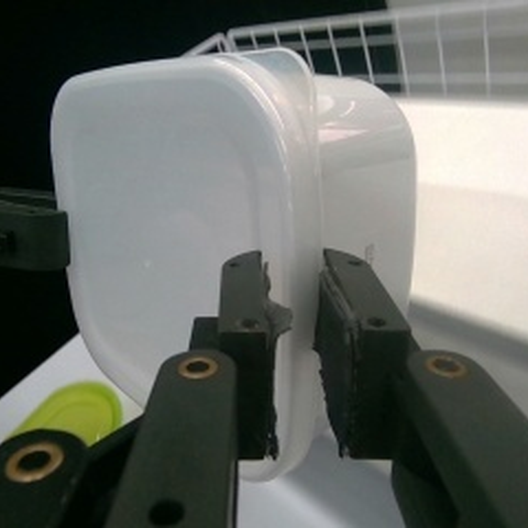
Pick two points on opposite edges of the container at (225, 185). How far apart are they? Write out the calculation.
Actual size ≈ 14.5 cm
Edges: (70, 290), (414, 239)
Size in pixels = √((414 - 70)² + (290 - 239)²) = 348 px
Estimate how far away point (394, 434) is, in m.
0.08
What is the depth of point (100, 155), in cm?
17.7
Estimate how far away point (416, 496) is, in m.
0.07
